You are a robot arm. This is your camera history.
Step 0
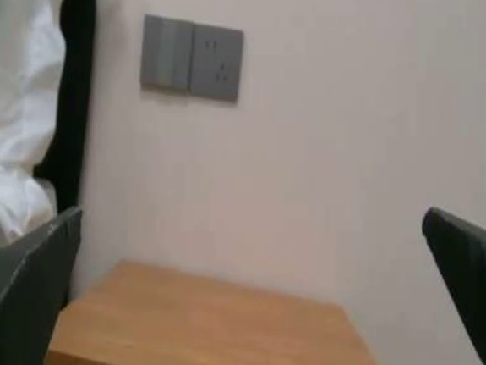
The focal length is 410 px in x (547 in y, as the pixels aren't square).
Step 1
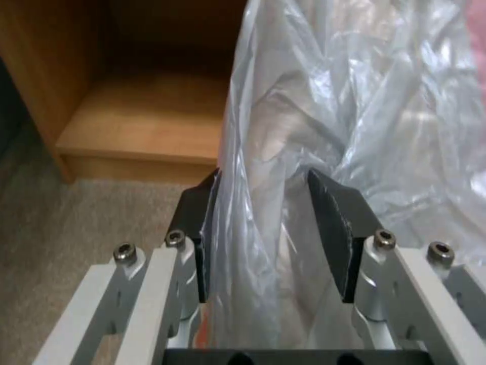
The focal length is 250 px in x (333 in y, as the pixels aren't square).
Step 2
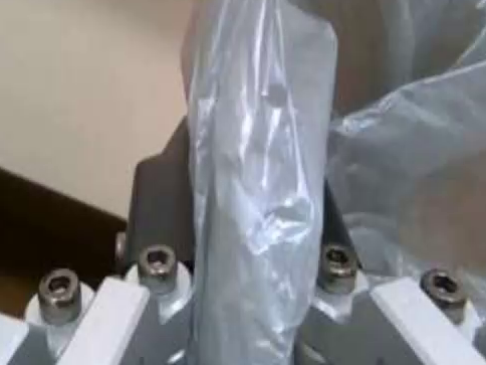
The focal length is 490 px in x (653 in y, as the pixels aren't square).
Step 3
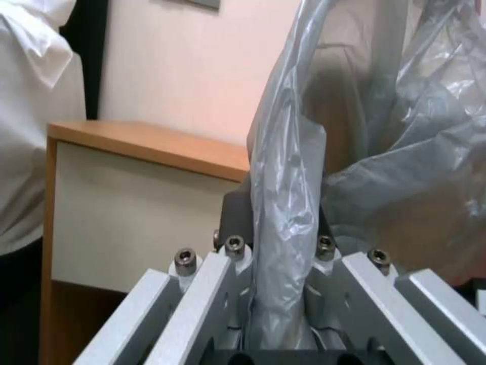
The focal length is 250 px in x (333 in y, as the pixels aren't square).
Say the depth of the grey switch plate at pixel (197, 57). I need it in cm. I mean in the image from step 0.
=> 72cm.
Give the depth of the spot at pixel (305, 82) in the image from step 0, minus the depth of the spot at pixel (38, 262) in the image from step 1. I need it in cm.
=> 36cm.
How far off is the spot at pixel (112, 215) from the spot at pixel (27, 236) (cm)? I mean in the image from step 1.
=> 13cm.
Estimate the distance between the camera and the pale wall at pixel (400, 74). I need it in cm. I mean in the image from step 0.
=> 73cm.
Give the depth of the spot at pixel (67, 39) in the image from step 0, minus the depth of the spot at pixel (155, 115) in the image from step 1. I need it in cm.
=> 21cm.
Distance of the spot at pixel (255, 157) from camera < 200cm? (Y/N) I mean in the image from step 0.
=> Y.
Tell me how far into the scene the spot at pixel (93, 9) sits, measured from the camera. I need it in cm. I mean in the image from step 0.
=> 71cm.
